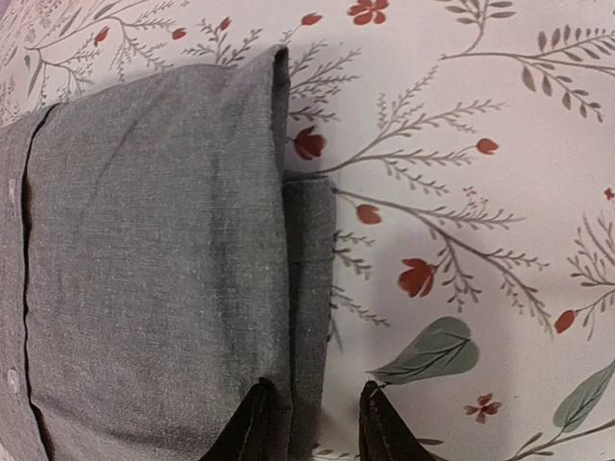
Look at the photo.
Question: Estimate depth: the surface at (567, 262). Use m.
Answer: 0.080 metres

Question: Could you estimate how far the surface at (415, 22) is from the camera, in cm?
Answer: 10.0 centimetres

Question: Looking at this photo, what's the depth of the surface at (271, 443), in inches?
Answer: 3.6 inches

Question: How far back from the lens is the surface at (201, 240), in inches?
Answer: 4.1 inches

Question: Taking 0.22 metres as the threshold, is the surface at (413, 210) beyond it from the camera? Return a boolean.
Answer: False

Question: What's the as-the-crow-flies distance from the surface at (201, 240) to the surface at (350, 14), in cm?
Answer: 10.1 centimetres

